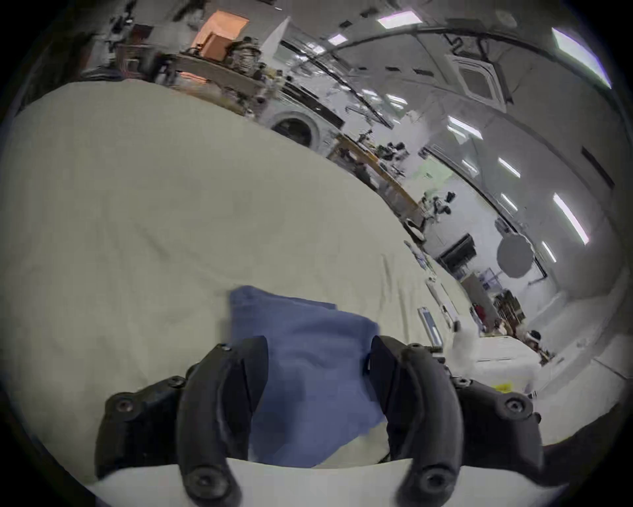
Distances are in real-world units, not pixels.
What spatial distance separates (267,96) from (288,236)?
1.33m

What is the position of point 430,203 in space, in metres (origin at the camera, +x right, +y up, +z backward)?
(2.567, 1.146, -3.641)

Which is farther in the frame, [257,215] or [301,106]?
[301,106]

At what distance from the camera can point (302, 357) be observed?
0.19 metres

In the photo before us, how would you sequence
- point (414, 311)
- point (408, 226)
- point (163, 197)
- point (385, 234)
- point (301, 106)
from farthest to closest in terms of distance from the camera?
point (408, 226), point (301, 106), point (385, 234), point (414, 311), point (163, 197)

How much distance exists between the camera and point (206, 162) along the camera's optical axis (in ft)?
0.98

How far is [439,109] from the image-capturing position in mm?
4404

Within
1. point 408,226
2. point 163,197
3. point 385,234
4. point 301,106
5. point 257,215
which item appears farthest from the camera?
point 408,226

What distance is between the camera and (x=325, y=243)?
0.39 metres

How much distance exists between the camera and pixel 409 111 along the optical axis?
5042 mm

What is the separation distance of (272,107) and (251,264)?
133.3 cm

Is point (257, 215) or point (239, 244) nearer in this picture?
point (239, 244)

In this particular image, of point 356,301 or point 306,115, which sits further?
point 306,115

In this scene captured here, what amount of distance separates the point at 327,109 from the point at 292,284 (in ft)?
4.69

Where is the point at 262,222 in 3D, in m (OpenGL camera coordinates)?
(-0.091, 0.053, -0.302)

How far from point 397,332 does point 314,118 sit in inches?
56.75

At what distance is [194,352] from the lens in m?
0.13

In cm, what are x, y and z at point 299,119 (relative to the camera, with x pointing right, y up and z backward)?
(-12.5, 99.5, -115.6)

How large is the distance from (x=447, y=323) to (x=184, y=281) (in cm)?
79.3

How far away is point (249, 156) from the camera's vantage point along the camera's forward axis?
43.1cm

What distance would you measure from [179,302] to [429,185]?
5659 millimetres

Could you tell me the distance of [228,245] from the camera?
0.751ft

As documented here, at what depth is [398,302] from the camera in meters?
0.43
